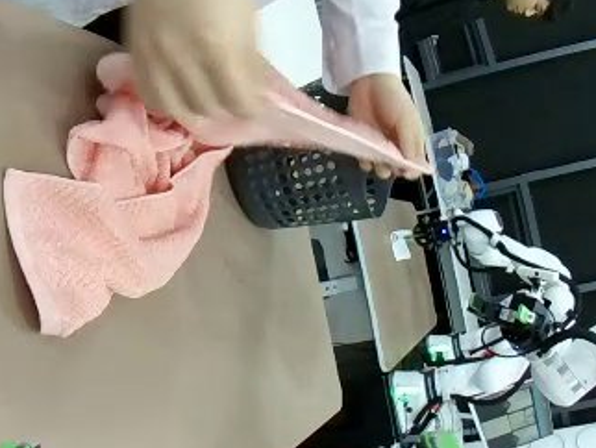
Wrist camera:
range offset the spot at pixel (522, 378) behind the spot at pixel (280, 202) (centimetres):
113.1
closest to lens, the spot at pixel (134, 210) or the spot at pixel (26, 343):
spot at pixel (26, 343)
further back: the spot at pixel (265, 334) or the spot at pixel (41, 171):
spot at pixel (265, 334)
